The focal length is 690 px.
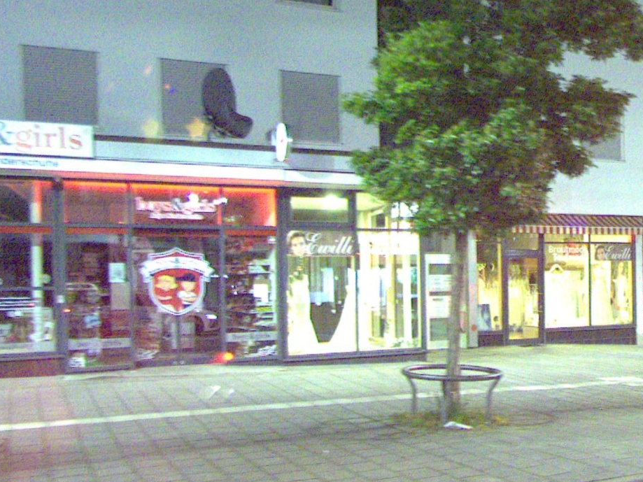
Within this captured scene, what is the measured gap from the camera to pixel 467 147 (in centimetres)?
664

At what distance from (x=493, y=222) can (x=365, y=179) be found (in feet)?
5.35

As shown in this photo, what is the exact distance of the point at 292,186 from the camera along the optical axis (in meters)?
12.5

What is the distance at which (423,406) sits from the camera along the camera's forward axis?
7977 mm

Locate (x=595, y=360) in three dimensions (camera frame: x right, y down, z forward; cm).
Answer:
(549, 229, 1310)

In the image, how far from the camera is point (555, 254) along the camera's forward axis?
58.1 feet

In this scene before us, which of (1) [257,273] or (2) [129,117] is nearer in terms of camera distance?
(1) [257,273]

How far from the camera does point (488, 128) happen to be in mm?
6531

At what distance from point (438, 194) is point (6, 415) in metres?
5.15

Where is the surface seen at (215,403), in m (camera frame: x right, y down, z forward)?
(-1.27, 1.90, 8.56)

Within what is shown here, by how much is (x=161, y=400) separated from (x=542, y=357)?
313 inches

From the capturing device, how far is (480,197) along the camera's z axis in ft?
22.7

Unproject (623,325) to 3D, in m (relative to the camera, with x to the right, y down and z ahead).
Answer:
(8.41, 2.24, 18.18)

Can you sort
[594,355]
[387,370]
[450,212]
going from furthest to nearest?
[594,355], [387,370], [450,212]

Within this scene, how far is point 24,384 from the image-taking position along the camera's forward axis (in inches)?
395

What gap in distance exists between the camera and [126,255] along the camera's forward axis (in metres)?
14.6

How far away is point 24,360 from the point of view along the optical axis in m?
11.3

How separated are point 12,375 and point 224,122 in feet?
16.9

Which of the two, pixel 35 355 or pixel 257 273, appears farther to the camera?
pixel 257 273

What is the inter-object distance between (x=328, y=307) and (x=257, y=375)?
527 centimetres

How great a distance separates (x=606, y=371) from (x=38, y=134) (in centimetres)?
979

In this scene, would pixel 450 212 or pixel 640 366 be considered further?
pixel 640 366

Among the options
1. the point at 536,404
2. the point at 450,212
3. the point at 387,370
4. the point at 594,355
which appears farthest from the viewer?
the point at 594,355
